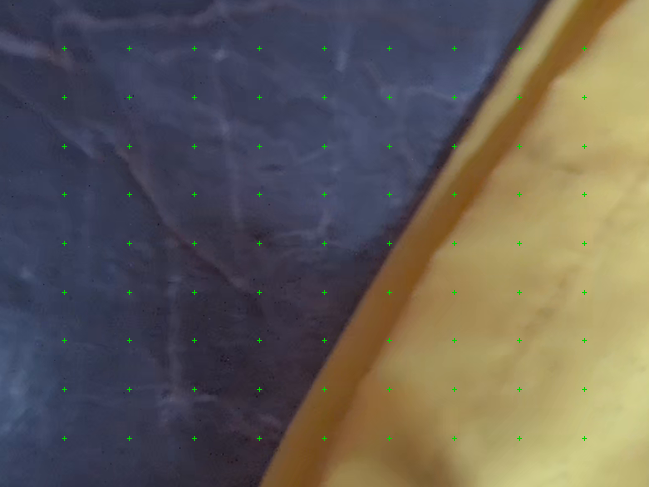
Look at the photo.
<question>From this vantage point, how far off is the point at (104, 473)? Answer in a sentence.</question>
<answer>The point at (104, 473) sits about 9.5 cm away.</answer>
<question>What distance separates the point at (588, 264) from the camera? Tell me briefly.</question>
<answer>Looks like 8.8 cm.</answer>
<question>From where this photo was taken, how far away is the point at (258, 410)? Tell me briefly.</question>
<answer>Roughly 9.6 cm.</answer>
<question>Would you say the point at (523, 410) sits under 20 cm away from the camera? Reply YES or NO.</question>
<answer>YES</answer>
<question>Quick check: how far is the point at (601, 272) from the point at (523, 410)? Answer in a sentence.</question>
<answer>It comes to 2.7 cm.</answer>
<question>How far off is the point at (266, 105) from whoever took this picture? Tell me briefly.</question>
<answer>Looks like 8.6 cm.</answer>
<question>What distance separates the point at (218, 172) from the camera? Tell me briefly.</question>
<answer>Depth: 8.7 cm.</answer>
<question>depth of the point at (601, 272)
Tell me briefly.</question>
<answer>About 8.7 cm.</answer>
